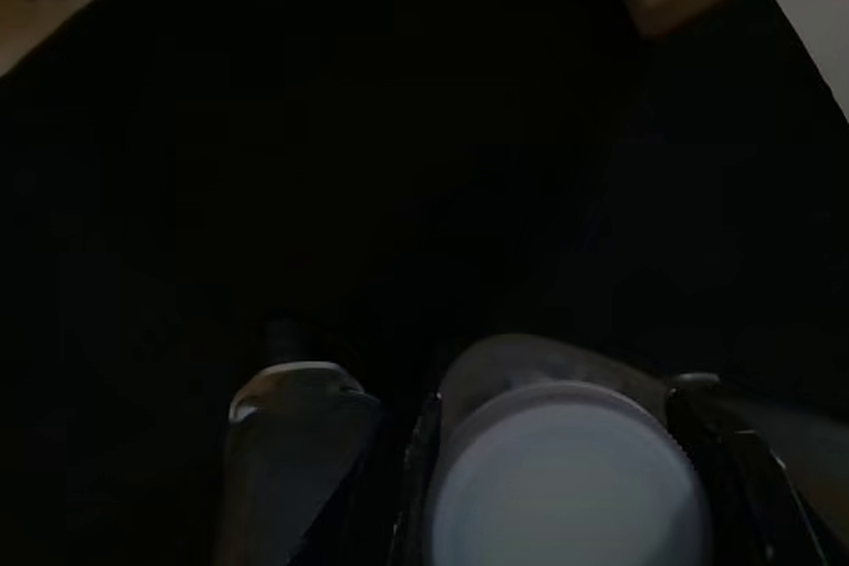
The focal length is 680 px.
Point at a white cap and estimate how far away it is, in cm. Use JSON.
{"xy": [568, 532], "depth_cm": 8.2}
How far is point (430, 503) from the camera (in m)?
0.08
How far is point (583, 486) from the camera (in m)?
0.08
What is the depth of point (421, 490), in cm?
8.5
